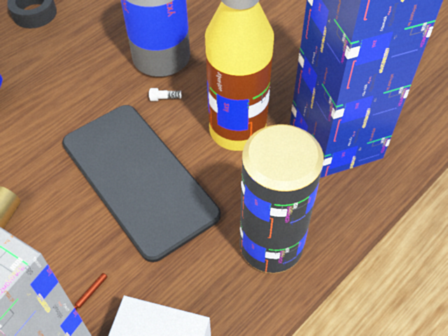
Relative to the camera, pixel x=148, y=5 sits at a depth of 0.513 m.
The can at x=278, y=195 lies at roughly 0.366 m from the camera.
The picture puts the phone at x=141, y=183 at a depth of 0.510 m.
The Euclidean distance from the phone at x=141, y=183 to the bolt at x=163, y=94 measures 0.105 m.
